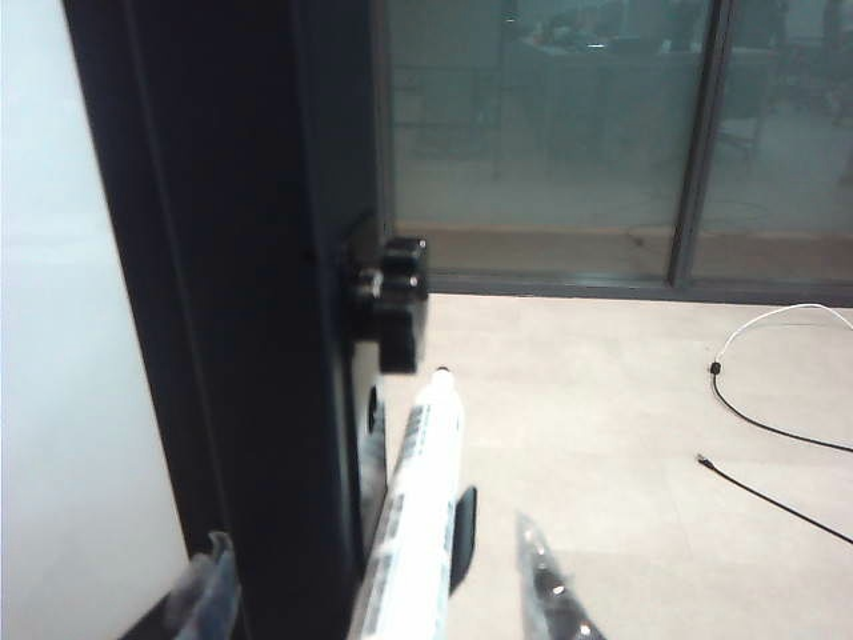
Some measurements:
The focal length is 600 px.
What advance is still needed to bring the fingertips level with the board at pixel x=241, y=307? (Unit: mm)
7 millimetres.
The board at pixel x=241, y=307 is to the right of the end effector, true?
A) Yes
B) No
B
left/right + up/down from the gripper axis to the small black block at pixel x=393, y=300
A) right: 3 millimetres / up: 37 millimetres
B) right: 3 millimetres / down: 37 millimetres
A
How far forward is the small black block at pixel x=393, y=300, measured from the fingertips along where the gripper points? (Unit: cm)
1.6 centimetres.
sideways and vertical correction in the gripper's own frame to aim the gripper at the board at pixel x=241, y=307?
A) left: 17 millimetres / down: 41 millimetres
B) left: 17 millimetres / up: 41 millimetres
B
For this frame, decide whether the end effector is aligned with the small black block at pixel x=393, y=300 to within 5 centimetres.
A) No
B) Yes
B
